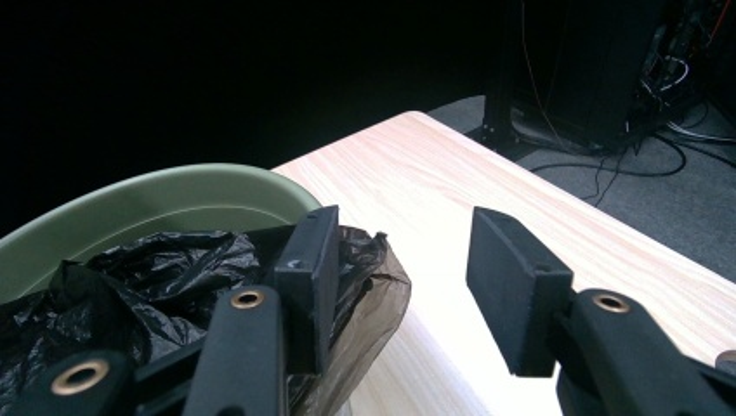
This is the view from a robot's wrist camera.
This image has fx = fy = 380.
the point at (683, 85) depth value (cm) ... 157.9
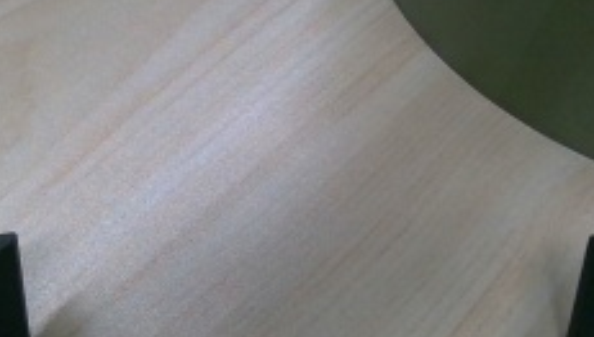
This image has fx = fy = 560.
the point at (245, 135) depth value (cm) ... 11.7
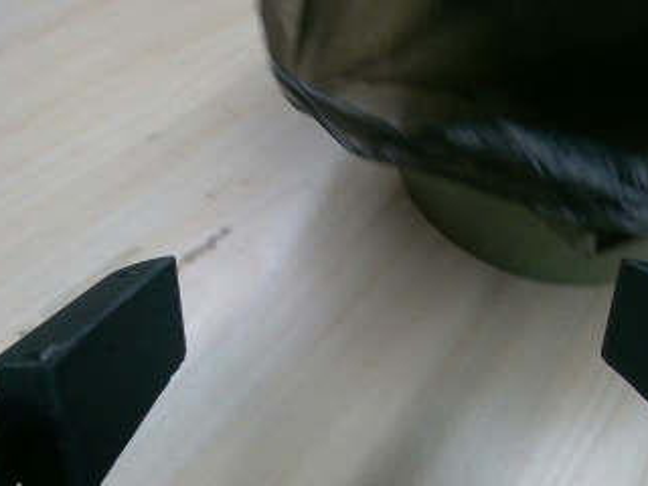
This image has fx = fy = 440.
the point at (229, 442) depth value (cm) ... 16.9
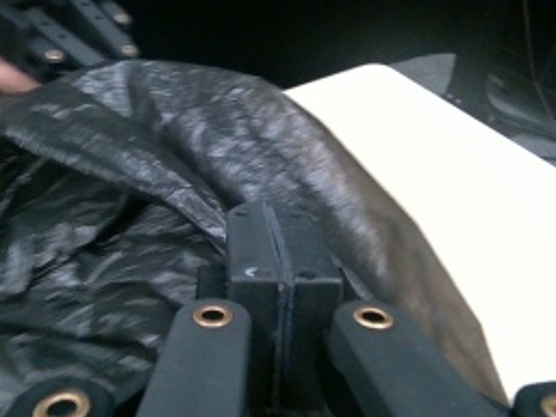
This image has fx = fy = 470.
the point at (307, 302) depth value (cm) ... 7.9
